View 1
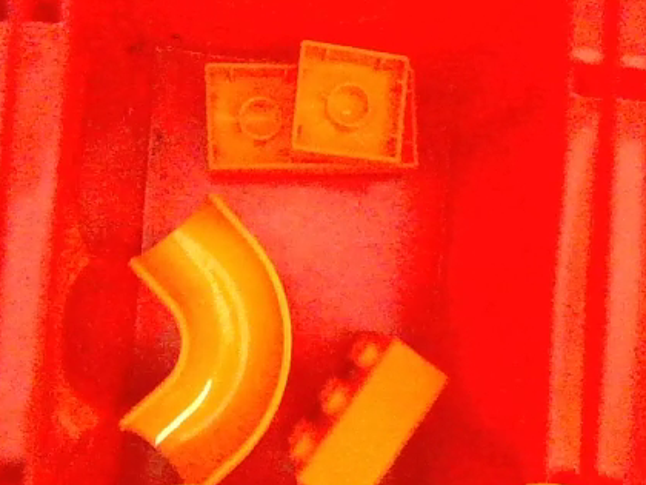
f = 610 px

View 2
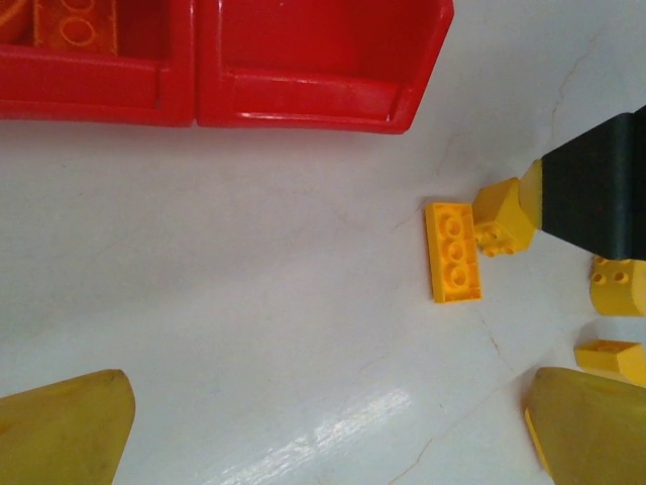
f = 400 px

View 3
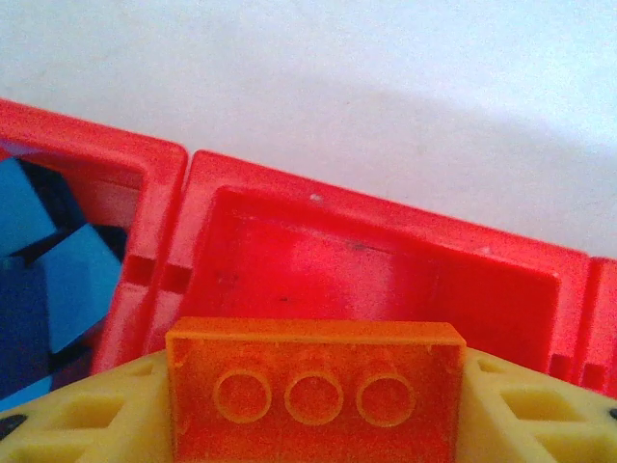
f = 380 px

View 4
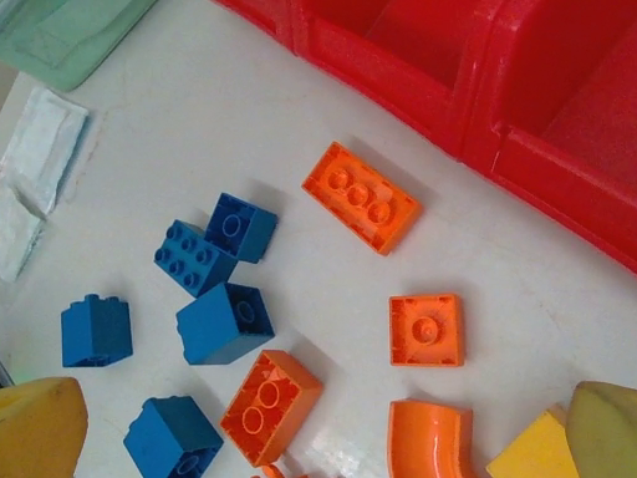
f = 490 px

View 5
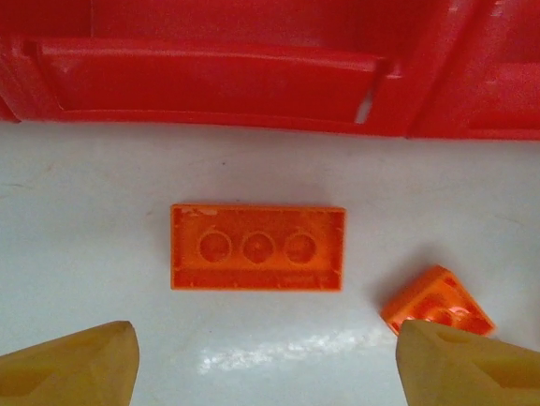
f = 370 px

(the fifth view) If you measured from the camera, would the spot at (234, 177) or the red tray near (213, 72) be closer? The red tray near (213, 72)
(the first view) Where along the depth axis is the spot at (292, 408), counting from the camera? 19.1 centimetres
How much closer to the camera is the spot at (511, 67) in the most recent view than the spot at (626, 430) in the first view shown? 2.3 centimetres
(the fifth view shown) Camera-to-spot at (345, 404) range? 15.9 centimetres
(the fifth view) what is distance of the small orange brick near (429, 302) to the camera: 14.7 centimetres
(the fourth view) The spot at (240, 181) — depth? 31.6 centimetres
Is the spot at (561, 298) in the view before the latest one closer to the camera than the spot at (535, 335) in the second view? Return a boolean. True
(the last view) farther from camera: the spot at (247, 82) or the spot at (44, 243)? The spot at (44, 243)
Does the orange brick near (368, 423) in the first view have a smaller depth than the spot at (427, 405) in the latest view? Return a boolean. False
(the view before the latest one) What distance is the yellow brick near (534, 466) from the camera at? 17.2 centimetres
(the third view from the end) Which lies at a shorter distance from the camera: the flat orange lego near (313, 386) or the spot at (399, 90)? The flat orange lego near (313, 386)
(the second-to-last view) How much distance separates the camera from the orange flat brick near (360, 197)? 25.9 centimetres
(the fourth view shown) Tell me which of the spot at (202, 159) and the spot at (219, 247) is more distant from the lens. The spot at (202, 159)
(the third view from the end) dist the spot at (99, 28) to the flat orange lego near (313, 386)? 18.5 centimetres
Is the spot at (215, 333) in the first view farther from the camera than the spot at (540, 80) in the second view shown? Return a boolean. False
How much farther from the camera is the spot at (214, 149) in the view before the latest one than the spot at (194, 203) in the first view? 14.3 centimetres
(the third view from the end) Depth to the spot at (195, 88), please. 17.7 centimetres
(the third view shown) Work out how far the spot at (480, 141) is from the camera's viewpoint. 19.0 centimetres
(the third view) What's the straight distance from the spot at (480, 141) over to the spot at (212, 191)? 14.8 centimetres
